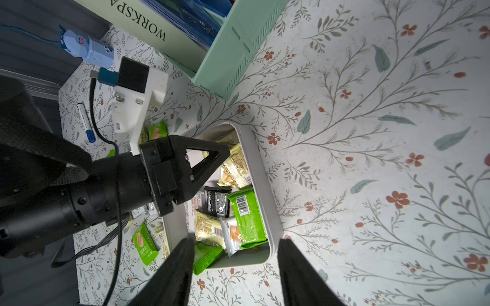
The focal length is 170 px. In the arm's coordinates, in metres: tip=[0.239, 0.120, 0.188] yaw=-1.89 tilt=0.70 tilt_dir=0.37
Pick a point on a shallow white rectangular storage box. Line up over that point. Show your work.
Shallow white rectangular storage box: pixel (257, 255)
Spot straight below the gripper: (296, 193)
Error right in the image: about -0.044 m
Error up in the image: about -0.075 m
Image right, in the arm's axes = (cos(yaw), sin(yaw)) = (cos(-1.89), sin(-1.89)) = (-0.314, -0.949)
Image up, in the arm's axes = (-sin(yaw), cos(yaw)) = (0.949, -0.314)
Move = error right * image right + error up * image up = -0.044 * (-0.314, -0.949) + (-0.075) * (0.949, -0.314) = (-0.057, 0.065) m
New position = tip + move = (0.239, 0.120) + (-0.057, 0.065) = (0.182, 0.185) m
Length of the move = sqrt((-0.057)^2 + 0.065^2) = 0.086 m
Lined up before moving (within 0.02 m)? 0.086 >= 0.02, so no
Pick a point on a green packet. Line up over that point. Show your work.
Green packet: pixel (244, 204)
Spot straight below the gripper: (296, 193)
Error right in the image: about -0.061 m
Error up in the image: about -0.013 m
Image right, in the arm's axes = (cos(yaw), sin(yaw)) = (cos(-1.89), sin(-1.89)) = (-0.314, -0.949)
Image up, in the arm's axes = (-sin(yaw), cos(yaw)) = (0.949, -0.314)
Move = error right * image right + error up * image up = -0.061 * (-0.314, -0.949) + (-0.013) * (0.949, -0.314) = (0.007, 0.062) m
New position = tip + move = (0.239, 0.120) + (0.007, 0.062) = (0.246, 0.182) m
Length of the move = sqrt(0.007^2 + 0.062^2) = 0.062 m
Lined up before moving (within 0.02 m)? 0.062 >= 0.02, so no
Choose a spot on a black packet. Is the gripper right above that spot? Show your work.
Black packet: pixel (217, 207)
Spot straight below the gripper: (296, 193)
Error right in the image: about -0.127 m
Error up in the image: about -0.031 m
Image right, in the arm's axes = (cos(yaw), sin(yaw)) = (cos(-1.89), sin(-1.89)) = (-0.314, -0.949)
Image up, in the arm's axes = (-sin(yaw), cos(yaw)) = (0.949, -0.314)
Move = error right * image right + error up * image up = -0.127 * (-0.314, -0.949) + (-0.031) * (0.949, -0.314) = (0.010, 0.130) m
New position = tip + move = (0.239, 0.120) + (0.010, 0.130) = (0.249, 0.250) m
Length of the move = sqrt(0.010^2 + 0.130^2) = 0.130 m
Lined up (within 0.02 m)? 0.130 >= 0.02, so no
